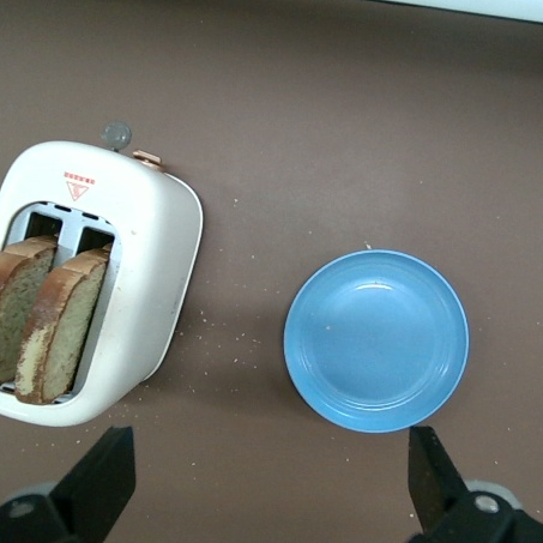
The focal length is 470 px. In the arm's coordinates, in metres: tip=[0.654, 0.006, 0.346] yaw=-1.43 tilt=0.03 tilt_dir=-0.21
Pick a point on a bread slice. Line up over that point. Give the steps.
Bread slice: at (6, 282)
Spot straight below the gripper: (290, 298)
Offset right in the image ≈ -0.179 m
Offset up in the image ≈ 0.044 m
Image right, in the arm's axes = (cos(yaw), sin(yaw)) = (cos(-1.43), sin(-1.43)) = (0.140, -0.990)
Image up, in the arm's axes = (-sin(yaw), cos(yaw)) = (0.990, 0.140)
Move = offset right · image right + offset up · image up = -0.179 · (0.140, -0.990) + 0.044 · (0.990, 0.140) = (0.018, 0.183) m
Target = tip + move = (0.654, 0.006) + (0.018, 0.183) = (0.672, 0.189) m
Length of the move = √(0.018² + 0.183²) = 0.184 m
Already lined up (within 0.02 m)? 0.184 ≥ 0.02, so no
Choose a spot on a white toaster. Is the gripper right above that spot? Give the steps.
White toaster: at (89, 195)
Spot straight below the gripper: (290, 298)
Offset right in the image ≈ -0.147 m
Offset up in the image ≈ 0.104 m
Image right, in the arm's axes = (cos(yaw), sin(yaw)) = (cos(-1.43), sin(-1.43)) = (0.140, -0.990)
Image up, in the arm's axes = (-sin(yaw), cos(yaw)) = (0.990, 0.140)
Move = offset right · image right + offset up · image up = -0.147 · (0.140, -0.990) + 0.104 · (0.990, 0.140) = (0.082, 0.160) m
Target = tip + move = (0.654, 0.006) + (0.082, 0.160) = (0.736, 0.166) m
Length of the move = √(0.082² + 0.160²) = 0.180 m
Lined up (within 0.02 m)? 0.180 ≥ 0.02, so no
